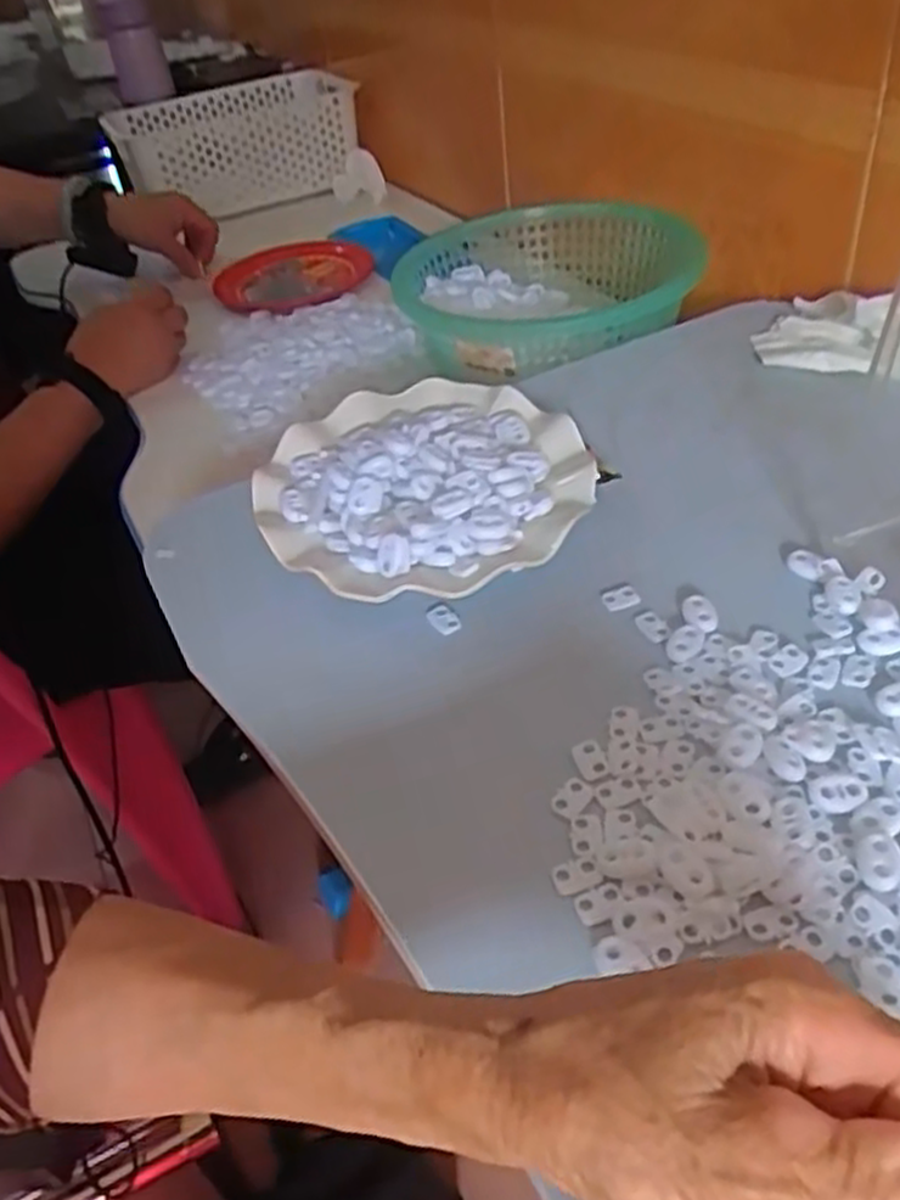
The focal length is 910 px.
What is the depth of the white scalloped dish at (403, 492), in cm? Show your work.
Opposite edges: (252, 498), (597, 481)
Real size: about 19.0 cm
Size in pixels = sqrt((597 - 252)^2 + (498 - 481)^2) = 345 px
Depth = focal length * real size / size in pixels = 910 * 19.0 / 345 = 50.1 cm
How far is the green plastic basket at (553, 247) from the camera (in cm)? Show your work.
Opposite edges: (413, 327), (698, 231)
Real size: about 23.6 cm
Size in pixels = sqrt((698 - 413)^2 + (327 - 231)^2) = 301 px
Depth = focal length * real size / size in pixels = 910 * 23.6 / 301 = 71.3 cm
